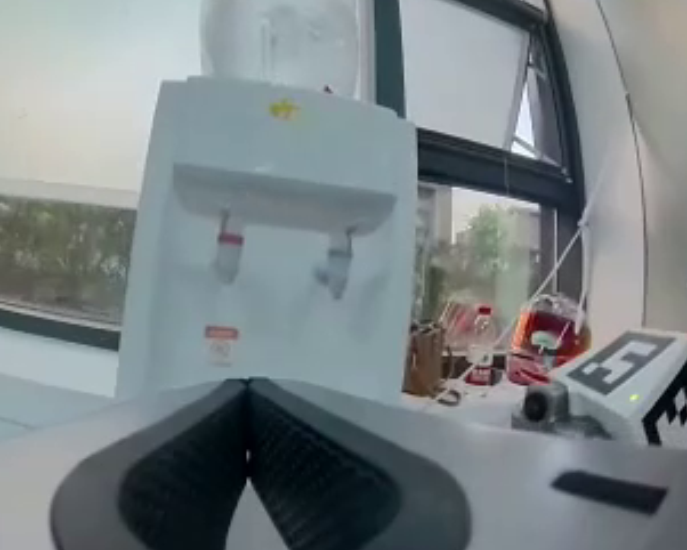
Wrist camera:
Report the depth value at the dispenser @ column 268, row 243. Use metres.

Approximately 0.359 metres

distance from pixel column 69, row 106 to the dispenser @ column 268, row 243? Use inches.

Approximately 35.7 inches

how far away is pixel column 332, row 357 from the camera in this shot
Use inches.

Approximately 15.2 inches

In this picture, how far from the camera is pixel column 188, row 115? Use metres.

Approximately 0.291 metres

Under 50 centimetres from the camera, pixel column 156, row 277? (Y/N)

Y

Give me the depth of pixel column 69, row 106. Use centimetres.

Approximately 71.4 centimetres

